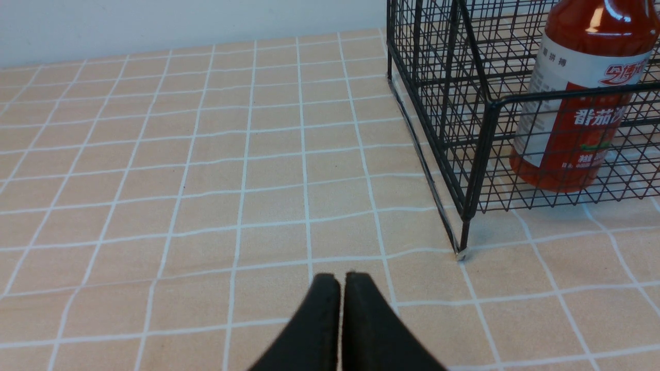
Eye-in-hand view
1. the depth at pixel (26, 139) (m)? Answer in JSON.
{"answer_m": 0.413}
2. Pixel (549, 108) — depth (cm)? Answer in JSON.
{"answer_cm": 27.4}
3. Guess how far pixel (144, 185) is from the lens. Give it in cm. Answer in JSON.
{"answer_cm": 36.3}
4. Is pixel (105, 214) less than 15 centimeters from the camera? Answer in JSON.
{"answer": false}
